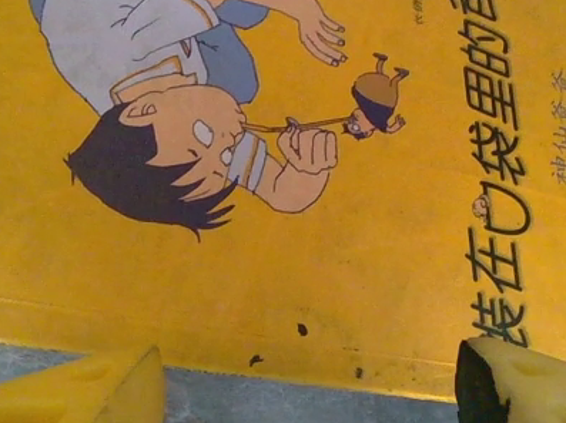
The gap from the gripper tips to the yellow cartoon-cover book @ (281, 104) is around 0.061 metres.
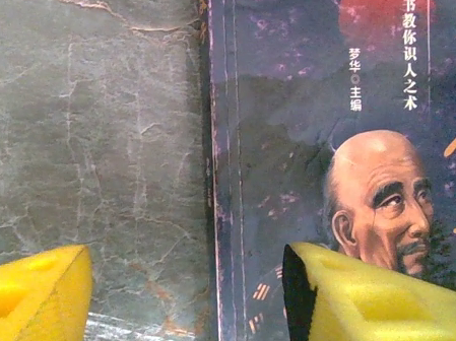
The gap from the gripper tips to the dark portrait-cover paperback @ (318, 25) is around 0.088 metres.
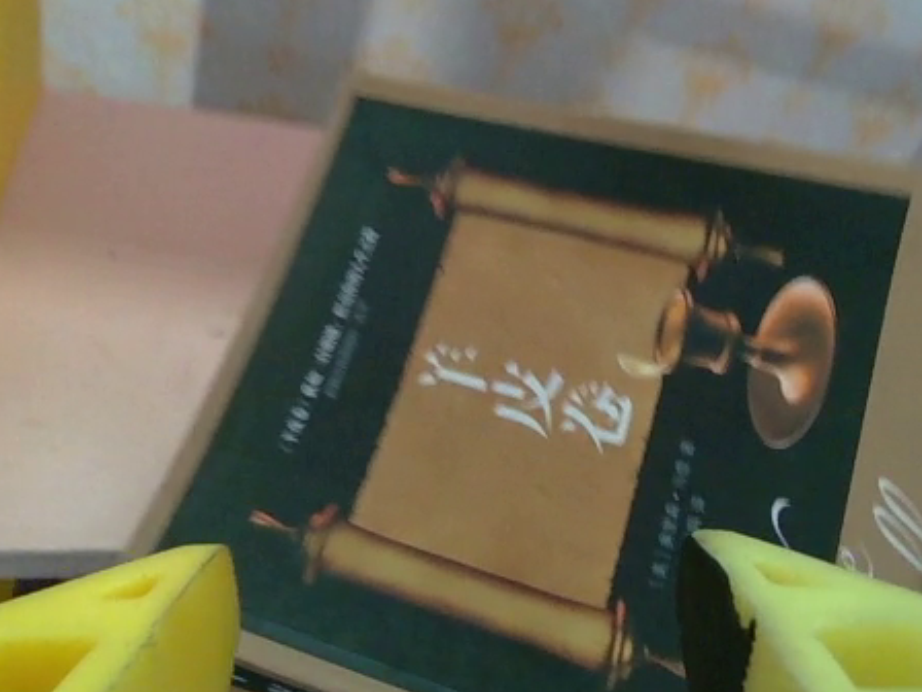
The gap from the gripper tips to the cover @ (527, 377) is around 0.100 metres.
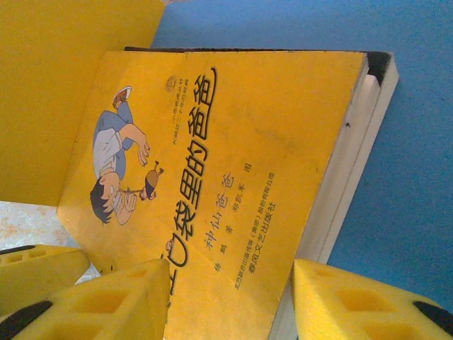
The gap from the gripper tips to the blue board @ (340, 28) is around 0.128 metres.
